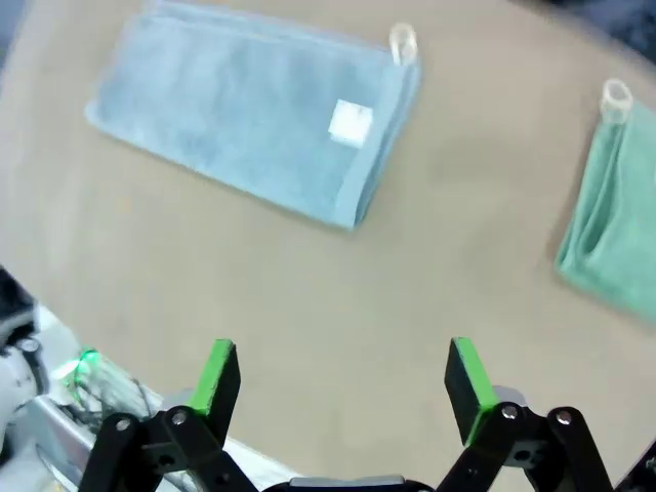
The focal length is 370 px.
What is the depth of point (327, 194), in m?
0.338
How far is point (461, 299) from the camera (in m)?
0.326
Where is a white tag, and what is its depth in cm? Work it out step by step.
Position in the image: (352, 120)
Edge pixels: (332, 118), (368, 129)
Apparent size = √((368 − 332)² + (129 − 118)²) = 38 px
True size ≈ 3.4 cm
Distance from the camera = focal length × true size / apparent size = 370 × 3.4 / 38 = 33.1 cm
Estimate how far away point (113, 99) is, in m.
0.383
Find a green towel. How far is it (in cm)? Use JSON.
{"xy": [607, 255], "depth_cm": 25.1}
